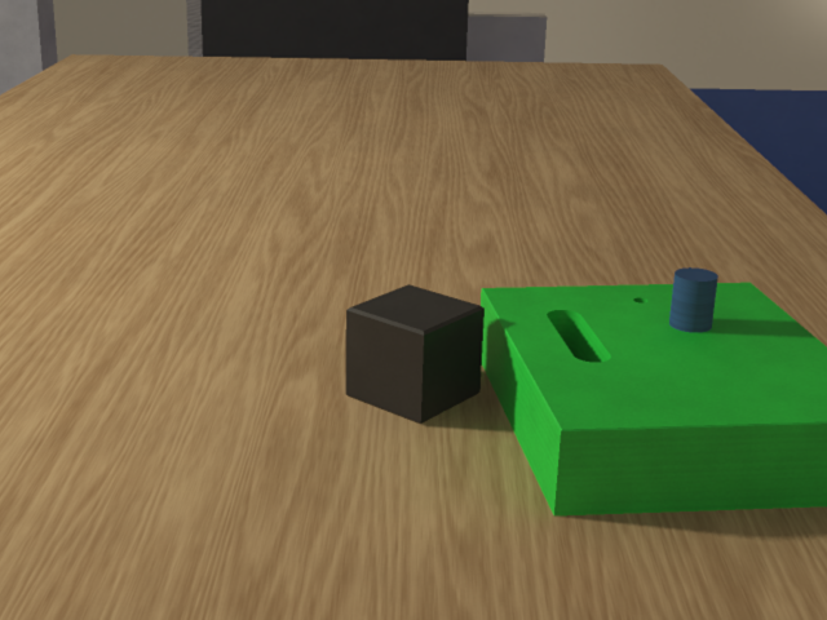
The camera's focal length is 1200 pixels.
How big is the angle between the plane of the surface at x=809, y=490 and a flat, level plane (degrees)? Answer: 90
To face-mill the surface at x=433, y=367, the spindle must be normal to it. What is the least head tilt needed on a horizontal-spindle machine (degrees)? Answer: 0
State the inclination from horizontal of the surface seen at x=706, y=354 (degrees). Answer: 0
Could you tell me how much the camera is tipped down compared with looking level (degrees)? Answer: 21
